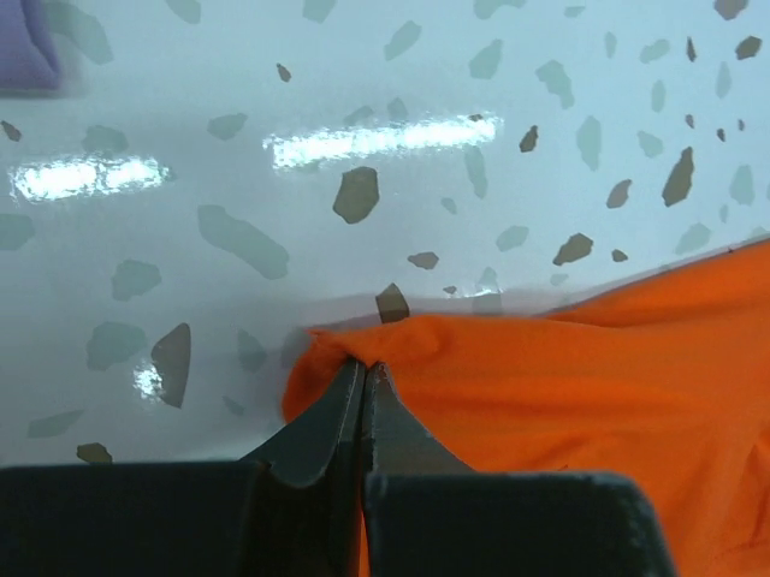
> Which half of the picture (left or right) would you mask so that the part of the pale lavender t-shirt seen at column 28, row 54 disappears?
Left.
> If one sentence says the pale lavender t-shirt seen at column 28, row 54 is not left of centre and another says the pale lavender t-shirt seen at column 28, row 54 is not right of centre, which sentence is wrong, the second or the first?
The first.
> Turned upside down by a half turn, would the image show the orange cloth seen at column 643, row 384 in its left half?
Yes.
